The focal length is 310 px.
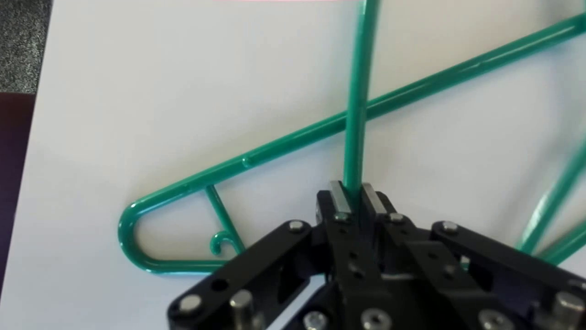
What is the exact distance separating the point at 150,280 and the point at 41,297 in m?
0.069

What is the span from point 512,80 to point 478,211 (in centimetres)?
6.9

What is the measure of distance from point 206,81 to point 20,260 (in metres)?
0.154

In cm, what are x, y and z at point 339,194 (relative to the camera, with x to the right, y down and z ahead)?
(2.5, 1.4, 15.0)

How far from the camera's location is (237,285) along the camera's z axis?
9.0 cm

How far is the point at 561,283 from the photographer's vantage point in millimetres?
89

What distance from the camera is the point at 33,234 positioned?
18.0 centimetres

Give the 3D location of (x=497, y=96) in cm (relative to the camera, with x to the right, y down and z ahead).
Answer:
(10.4, -3.4, 15.6)

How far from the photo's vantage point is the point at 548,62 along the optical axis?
152 mm

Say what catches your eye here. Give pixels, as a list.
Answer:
- green hanger (360, 91)

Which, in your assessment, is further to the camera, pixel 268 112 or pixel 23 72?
pixel 23 72

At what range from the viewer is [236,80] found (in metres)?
0.159

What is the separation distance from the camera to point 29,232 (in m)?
0.180

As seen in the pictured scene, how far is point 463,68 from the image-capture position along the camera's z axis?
14.8cm

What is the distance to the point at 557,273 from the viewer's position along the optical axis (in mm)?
93

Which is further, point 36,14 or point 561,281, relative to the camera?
point 36,14

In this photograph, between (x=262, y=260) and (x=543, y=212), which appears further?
(x=543, y=212)

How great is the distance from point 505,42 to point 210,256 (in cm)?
18.8
